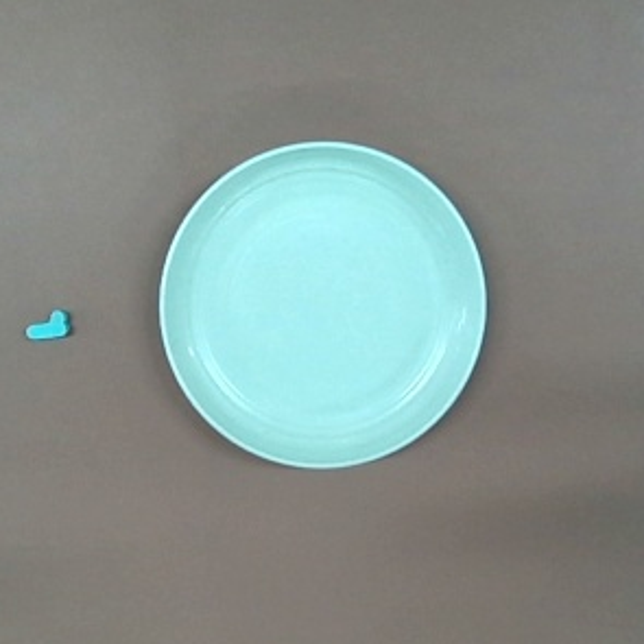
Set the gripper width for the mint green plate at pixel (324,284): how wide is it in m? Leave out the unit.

0.20

